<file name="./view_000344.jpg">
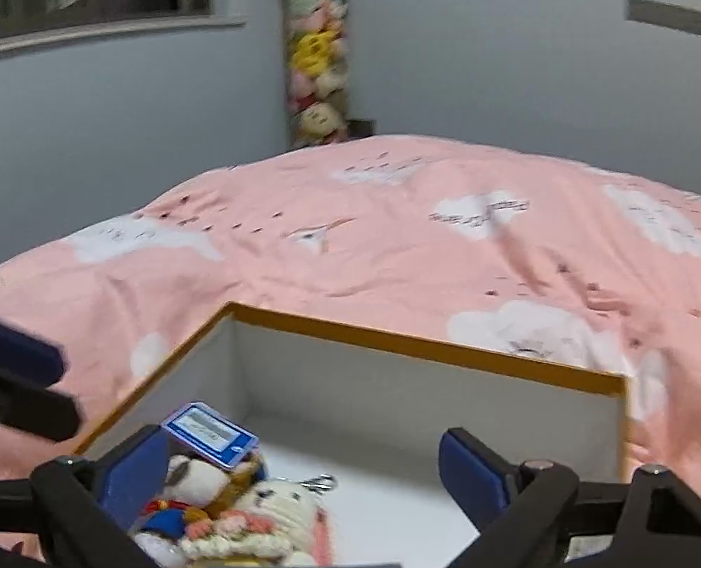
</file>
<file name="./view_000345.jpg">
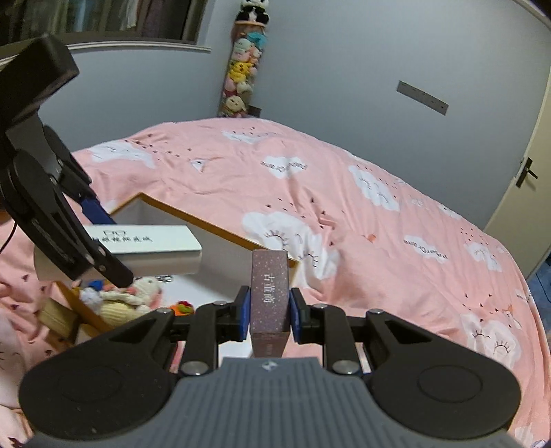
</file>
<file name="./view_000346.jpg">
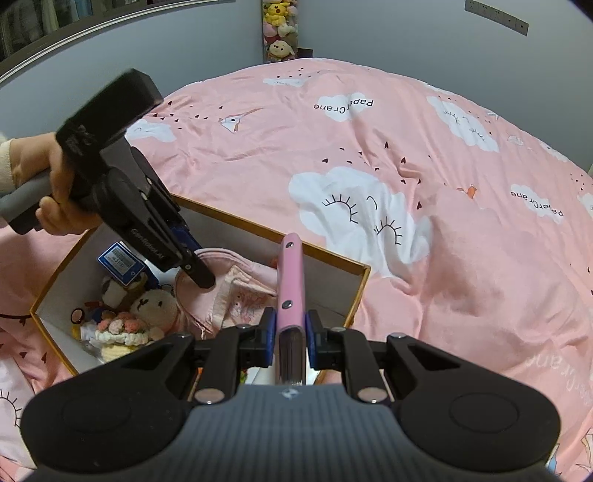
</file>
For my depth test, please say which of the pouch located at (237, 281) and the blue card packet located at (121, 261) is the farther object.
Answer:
The blue card packet
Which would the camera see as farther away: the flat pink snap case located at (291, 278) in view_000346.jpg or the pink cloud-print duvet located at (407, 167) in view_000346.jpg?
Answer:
The pink cloud-print duvet
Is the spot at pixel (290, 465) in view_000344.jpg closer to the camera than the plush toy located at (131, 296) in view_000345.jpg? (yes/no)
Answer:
No
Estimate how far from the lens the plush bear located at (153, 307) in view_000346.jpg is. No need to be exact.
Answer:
273 millimeters
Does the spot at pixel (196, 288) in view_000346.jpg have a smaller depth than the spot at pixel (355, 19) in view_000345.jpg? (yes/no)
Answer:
Yes
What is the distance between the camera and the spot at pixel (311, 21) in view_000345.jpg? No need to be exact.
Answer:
1547 millimeters
